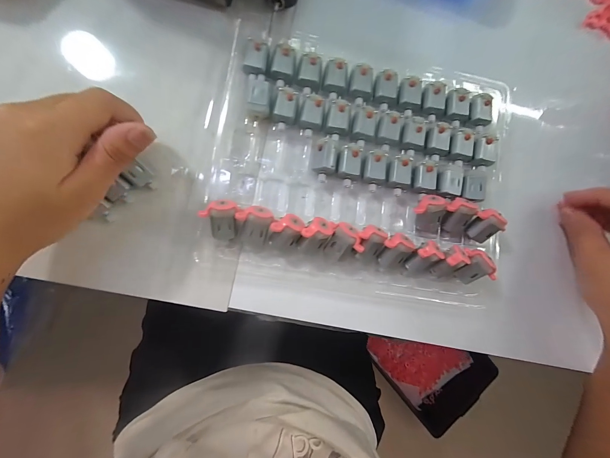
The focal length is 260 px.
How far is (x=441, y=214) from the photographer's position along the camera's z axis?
21.4 centimetres

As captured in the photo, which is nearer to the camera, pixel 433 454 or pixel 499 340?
pixel 499 340

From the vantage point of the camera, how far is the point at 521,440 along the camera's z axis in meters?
0.894

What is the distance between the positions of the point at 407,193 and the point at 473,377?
45.08 inches

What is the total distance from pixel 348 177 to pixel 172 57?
0.176 metres

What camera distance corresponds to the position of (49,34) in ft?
0.677

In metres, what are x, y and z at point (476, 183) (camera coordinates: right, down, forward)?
(0.146, -0.039, 0.222)

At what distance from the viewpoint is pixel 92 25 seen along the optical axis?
0.693 feet

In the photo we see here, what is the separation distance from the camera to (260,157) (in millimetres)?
220

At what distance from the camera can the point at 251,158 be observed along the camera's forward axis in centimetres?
21.9

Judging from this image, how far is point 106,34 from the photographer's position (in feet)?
0.692

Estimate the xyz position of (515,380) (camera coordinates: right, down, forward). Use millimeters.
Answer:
(731, 527, 904)

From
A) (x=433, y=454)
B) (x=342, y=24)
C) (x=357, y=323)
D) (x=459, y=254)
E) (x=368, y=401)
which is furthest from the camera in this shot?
(x=433, y=454)

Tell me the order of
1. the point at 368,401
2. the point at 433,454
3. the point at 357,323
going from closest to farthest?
the point at 357,323
the point at 368,401
the point at 433,454

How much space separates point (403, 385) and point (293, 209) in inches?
42.59

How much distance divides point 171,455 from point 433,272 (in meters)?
0.280

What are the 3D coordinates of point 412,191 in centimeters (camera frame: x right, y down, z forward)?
(9.3, -3.2, 22.7)

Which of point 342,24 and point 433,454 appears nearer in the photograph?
point 342,24

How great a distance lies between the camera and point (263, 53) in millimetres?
211

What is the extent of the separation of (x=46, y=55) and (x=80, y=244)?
152 millimetres

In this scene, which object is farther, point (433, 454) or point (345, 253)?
point (433, 454)

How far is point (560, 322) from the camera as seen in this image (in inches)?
9.92
